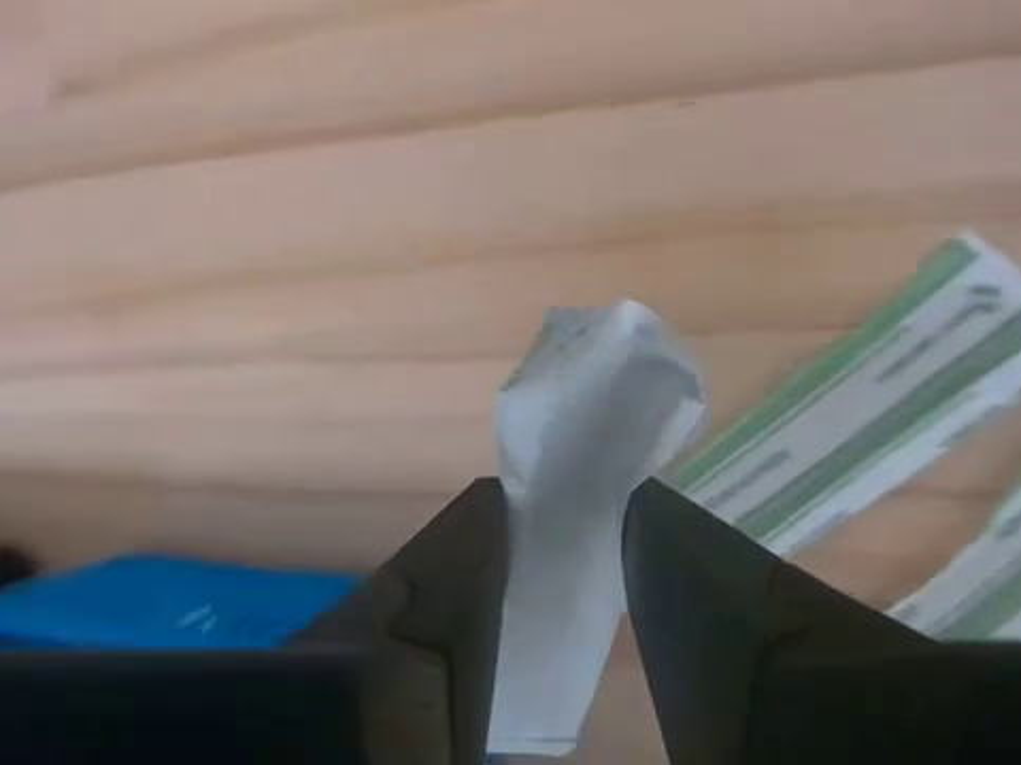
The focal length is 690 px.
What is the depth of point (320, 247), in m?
0.184
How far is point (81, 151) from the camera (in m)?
0.197
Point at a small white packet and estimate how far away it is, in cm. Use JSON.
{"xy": [600, 411], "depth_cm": 10.6}
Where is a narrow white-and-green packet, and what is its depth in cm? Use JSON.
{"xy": [968, 341], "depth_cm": 14.2}
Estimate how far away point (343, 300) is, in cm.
18.6
